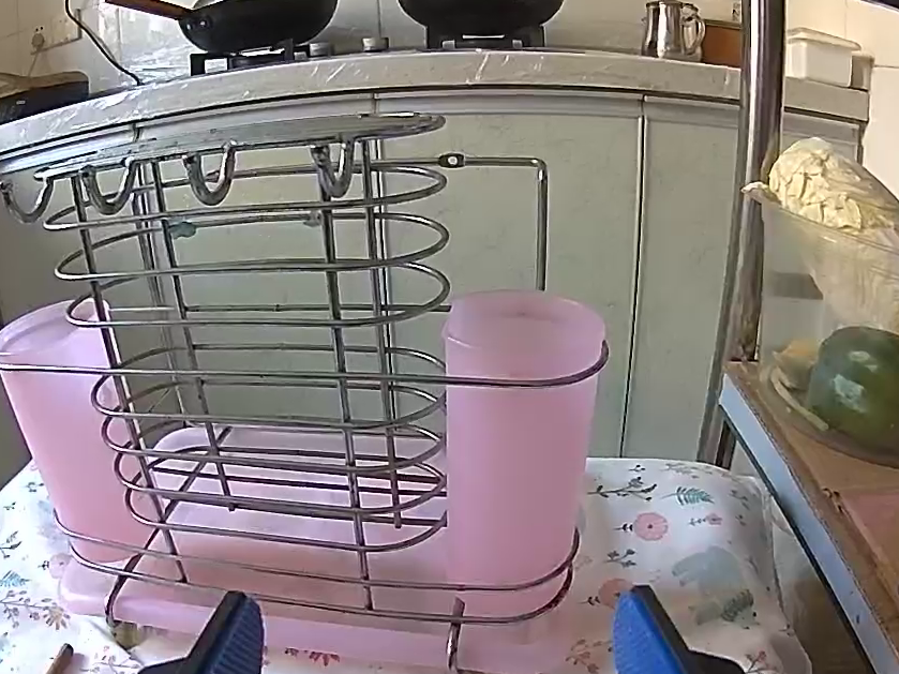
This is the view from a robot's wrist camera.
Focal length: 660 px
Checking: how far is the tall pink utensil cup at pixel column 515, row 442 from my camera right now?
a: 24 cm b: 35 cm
a: 24 cm

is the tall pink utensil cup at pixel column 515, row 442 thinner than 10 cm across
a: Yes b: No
a: Yes

